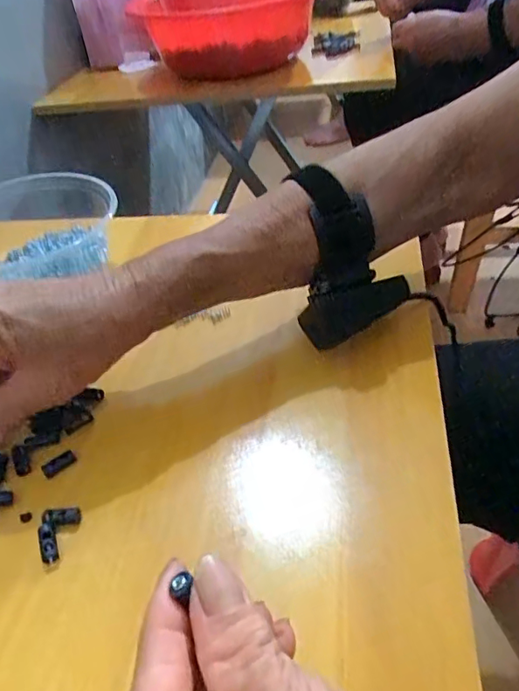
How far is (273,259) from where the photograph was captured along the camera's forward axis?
307mm

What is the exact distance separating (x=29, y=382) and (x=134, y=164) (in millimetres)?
1247

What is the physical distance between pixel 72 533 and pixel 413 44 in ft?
2.736

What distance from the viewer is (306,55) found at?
0.883 meters

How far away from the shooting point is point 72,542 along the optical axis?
26.4 centimetres

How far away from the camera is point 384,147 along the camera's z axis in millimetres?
313

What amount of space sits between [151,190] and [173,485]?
1374mm

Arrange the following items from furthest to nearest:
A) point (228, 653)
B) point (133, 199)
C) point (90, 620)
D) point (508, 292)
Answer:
point (133, 199) → point (508, 292) → point (90, 620) → point (228, 653)

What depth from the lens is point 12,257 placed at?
46.3 centimetres

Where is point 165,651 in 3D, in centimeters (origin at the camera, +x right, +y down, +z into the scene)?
(-2.7, 8.7, 15.1)

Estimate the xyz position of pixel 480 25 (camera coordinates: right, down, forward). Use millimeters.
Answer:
(326, -473, 746)

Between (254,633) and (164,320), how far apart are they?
18.3 cm

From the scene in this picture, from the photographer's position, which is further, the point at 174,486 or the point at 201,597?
the point at 174,486

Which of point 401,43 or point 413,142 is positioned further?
point 401,43

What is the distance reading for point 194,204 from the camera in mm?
1689

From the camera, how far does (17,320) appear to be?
257 mm

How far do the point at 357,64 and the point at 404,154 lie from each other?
0.663 m

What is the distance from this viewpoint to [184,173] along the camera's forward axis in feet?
5.150

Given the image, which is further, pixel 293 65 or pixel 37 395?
pixel 293 65

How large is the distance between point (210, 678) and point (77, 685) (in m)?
0.109

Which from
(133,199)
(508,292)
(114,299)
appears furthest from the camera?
(133,199)

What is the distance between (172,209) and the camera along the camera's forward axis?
165.4 cm

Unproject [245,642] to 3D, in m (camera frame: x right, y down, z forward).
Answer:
(-0.004, 0.084, 0.150)
